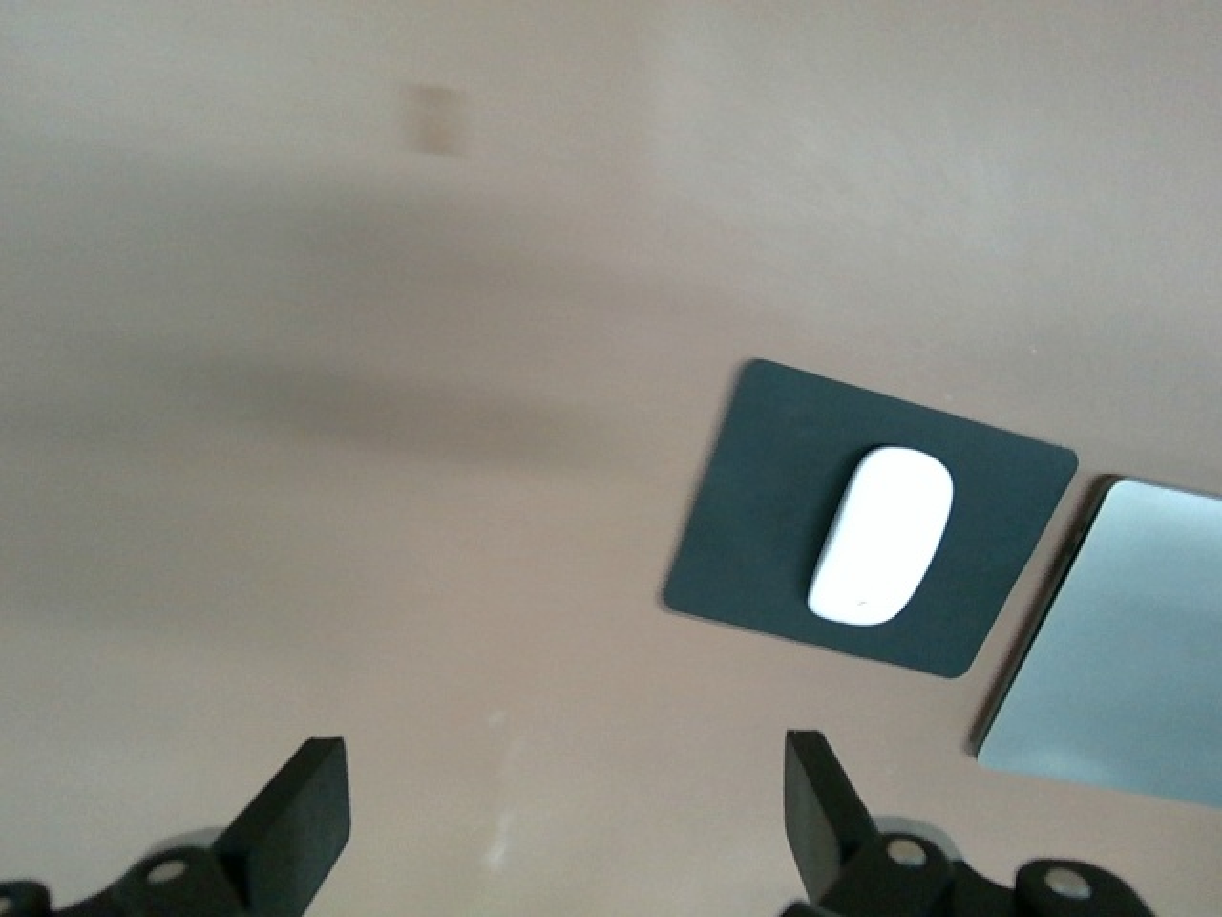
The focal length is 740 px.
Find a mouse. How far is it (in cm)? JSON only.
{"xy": [883, 533], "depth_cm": 41.3}
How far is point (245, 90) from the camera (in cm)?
34.8
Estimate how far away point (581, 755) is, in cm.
49.2
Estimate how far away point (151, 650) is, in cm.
45.8
